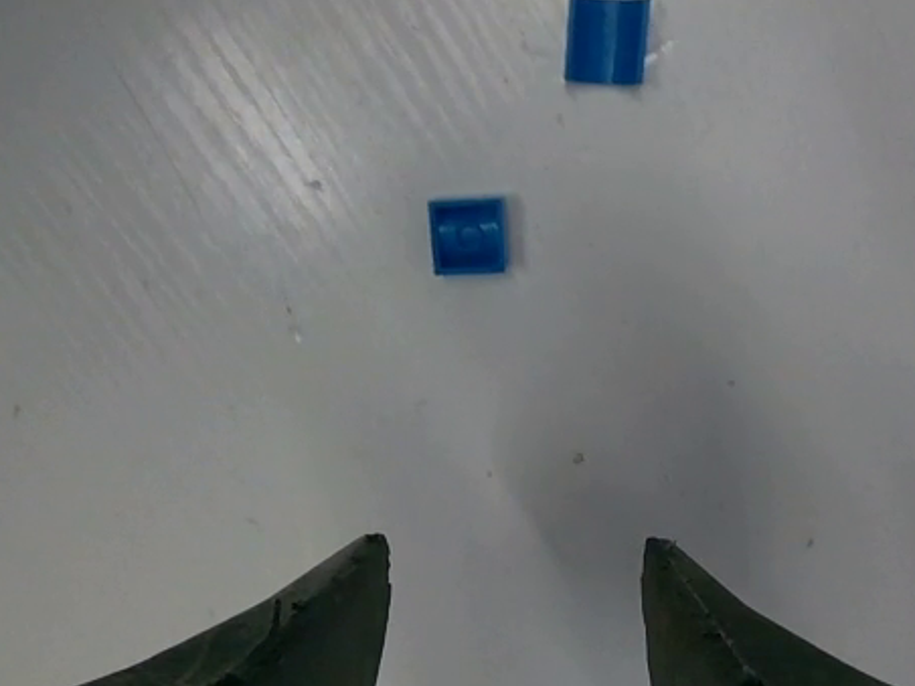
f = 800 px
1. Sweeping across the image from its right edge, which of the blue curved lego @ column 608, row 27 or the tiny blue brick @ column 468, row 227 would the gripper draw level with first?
the blue curved lego
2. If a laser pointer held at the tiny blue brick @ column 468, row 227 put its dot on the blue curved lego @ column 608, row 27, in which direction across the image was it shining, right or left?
right
